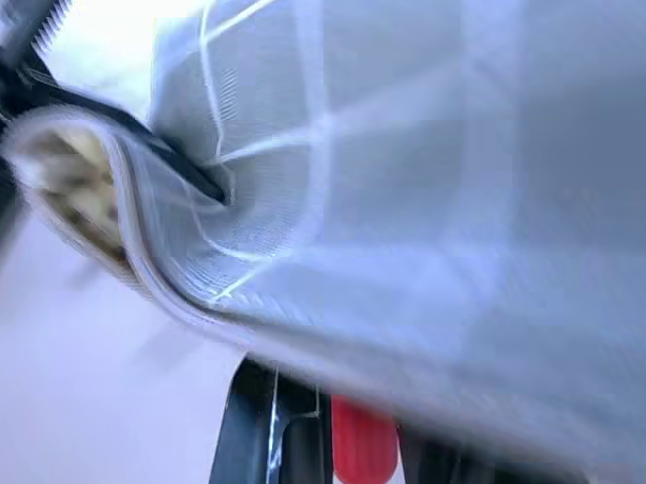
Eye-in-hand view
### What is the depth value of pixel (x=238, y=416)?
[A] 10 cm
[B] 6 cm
[B] 6 cm

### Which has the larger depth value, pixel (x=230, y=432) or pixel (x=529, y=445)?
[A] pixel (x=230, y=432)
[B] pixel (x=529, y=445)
[B] pixel (x=529, y=445)

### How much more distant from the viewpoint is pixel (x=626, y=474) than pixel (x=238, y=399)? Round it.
3 cm.

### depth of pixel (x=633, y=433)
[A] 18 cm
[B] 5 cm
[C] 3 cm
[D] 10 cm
[D] 10 cm

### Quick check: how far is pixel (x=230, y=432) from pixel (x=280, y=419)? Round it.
1 cm.

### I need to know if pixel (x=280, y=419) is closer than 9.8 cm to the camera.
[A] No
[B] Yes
[B] Yes

